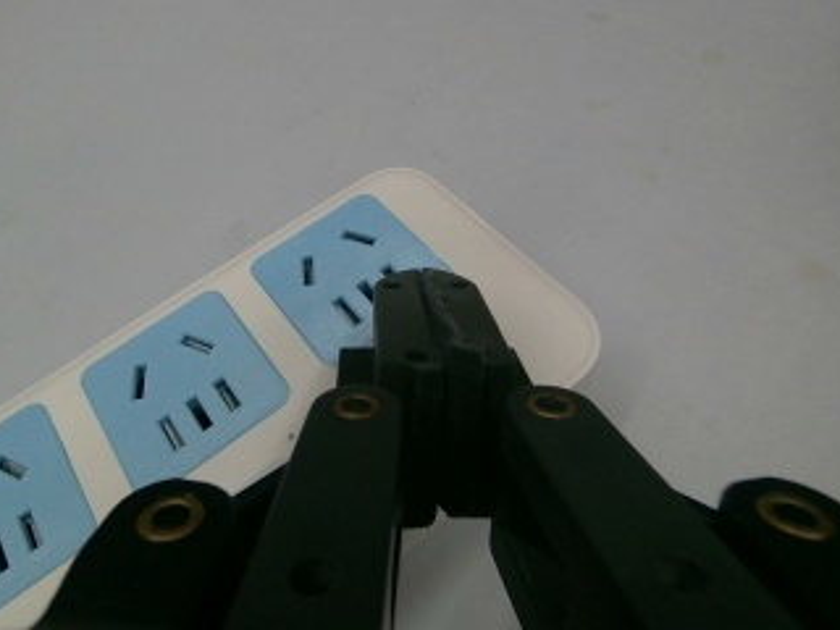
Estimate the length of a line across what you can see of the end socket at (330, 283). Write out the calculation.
Actual size ≈ 3.5 cm
Endpoints: (291, 323), (397, 217)
Size in pixels = √((397 − 291)² + (323 − 217)²) = 150 px
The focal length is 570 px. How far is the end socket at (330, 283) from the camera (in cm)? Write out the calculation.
Distance from the camera = focal length × actual size ÷ size in pixels = 570 × 3.5 ÷ 150 = 13.3 cm
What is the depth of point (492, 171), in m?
0.171
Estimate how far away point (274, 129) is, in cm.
19.1
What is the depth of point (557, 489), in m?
0.060
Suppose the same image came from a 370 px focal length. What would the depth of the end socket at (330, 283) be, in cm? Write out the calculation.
Distance from the camera = focal length × actual size ÷ size in pixels = 370 × 3.5 ÷ 150 = 8.6 cm
